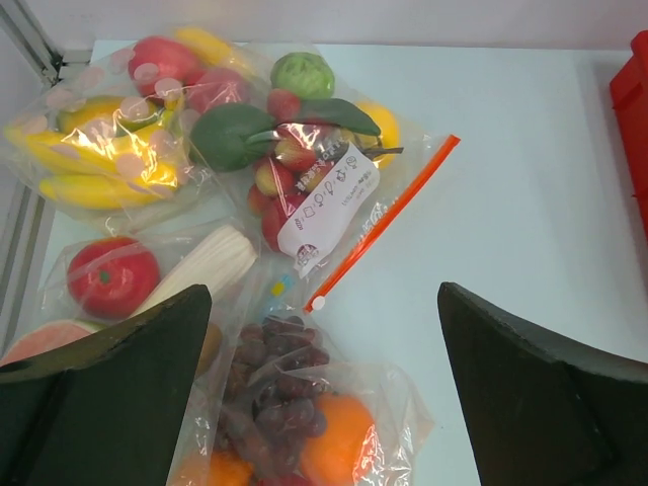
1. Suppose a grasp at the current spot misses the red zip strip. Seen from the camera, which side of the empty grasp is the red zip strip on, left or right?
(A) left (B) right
B
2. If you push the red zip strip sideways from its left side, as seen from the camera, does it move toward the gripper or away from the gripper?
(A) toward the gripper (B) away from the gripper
B
